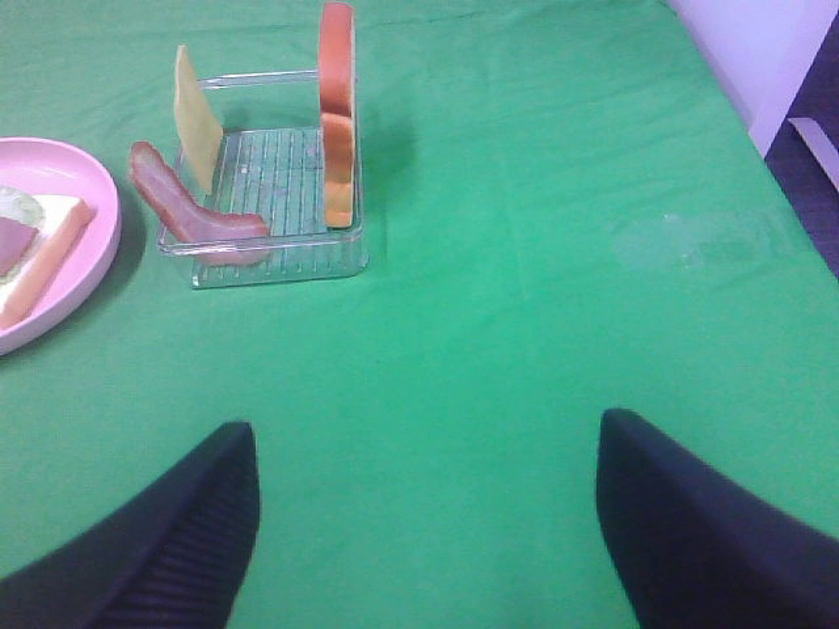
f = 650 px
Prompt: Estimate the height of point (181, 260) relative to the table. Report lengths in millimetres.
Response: 25 millimetres

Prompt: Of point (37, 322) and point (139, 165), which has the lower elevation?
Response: point (37, 322)

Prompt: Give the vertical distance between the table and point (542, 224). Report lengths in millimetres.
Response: 0 millimetres

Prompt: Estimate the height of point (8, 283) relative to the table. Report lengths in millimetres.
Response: 23 millimetres

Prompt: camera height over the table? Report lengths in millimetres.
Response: 351 millimetres

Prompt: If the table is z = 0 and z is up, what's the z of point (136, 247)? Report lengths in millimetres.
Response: 0 millimetres

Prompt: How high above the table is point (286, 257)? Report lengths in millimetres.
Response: 22 millimetres

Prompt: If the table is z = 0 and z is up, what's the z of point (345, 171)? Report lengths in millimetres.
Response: 51 millimetres

